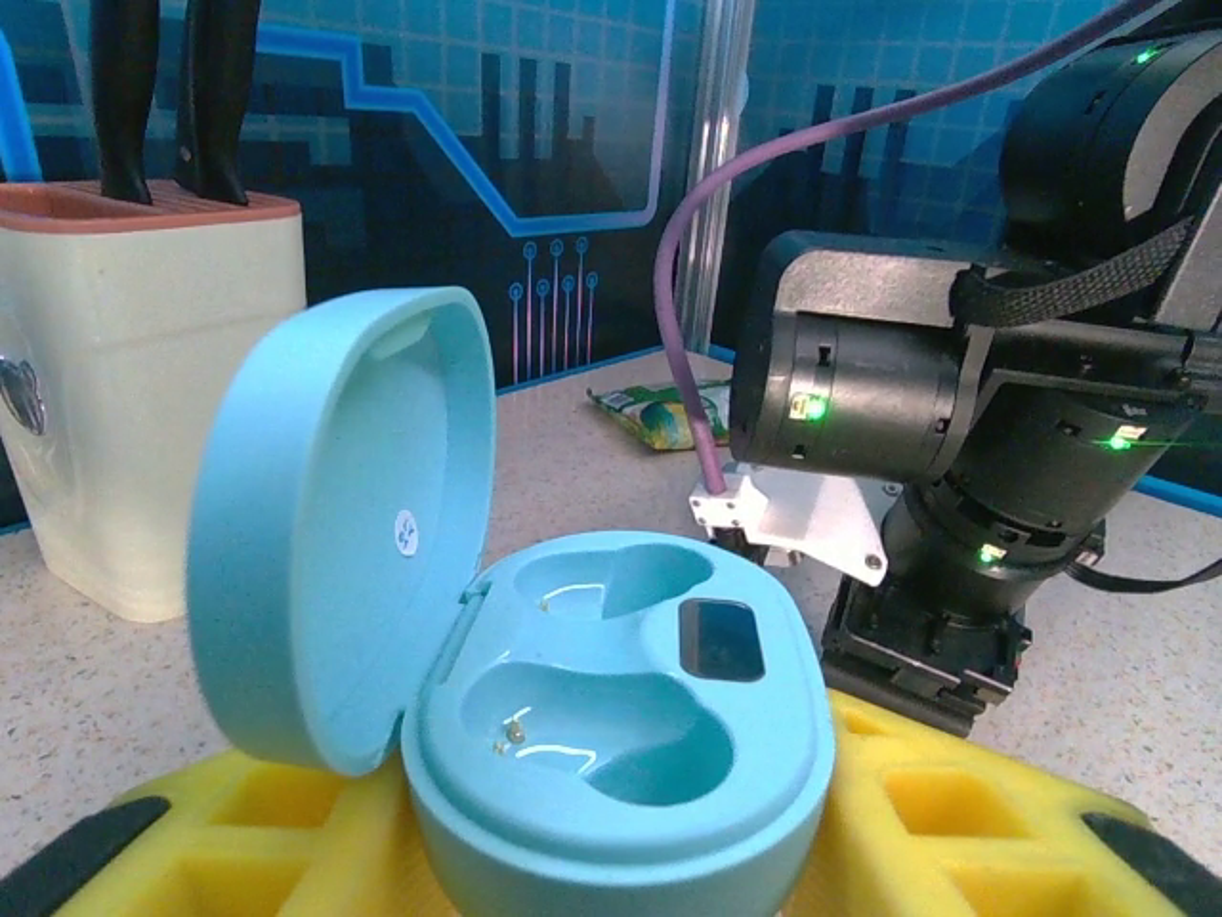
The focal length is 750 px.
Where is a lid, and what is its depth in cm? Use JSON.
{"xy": [346, 486], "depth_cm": 7.2}
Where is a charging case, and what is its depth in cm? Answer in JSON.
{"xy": [600, 702], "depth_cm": 7.2}
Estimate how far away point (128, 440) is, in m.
0.340
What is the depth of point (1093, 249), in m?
0.195
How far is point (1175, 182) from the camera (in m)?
0.172
